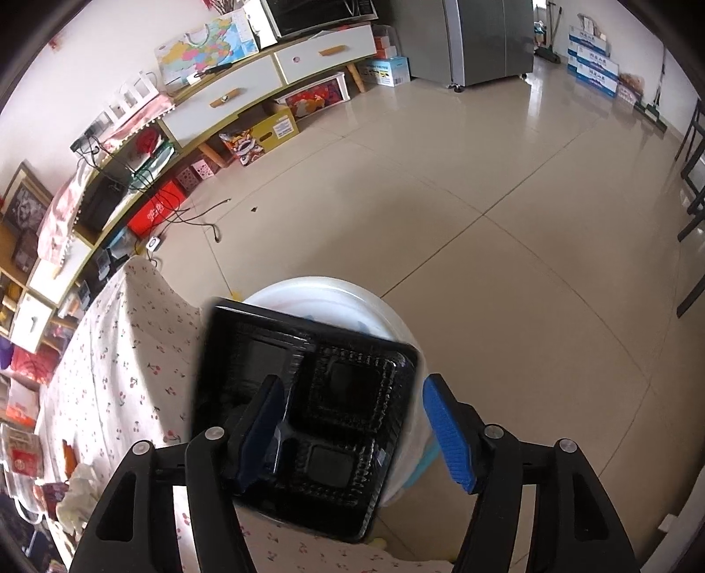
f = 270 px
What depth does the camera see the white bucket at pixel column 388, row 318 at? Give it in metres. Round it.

0.18 metres.

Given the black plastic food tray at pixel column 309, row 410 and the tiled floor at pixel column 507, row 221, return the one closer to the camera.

The black plastic food tray.

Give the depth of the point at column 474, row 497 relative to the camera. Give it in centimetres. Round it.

35 centimetres.

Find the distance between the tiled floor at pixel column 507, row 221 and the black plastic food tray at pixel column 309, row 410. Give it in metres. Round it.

0.63 metres.

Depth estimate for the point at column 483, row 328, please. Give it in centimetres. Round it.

46 centimetres.

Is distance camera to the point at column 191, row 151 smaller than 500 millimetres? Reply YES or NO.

NO.

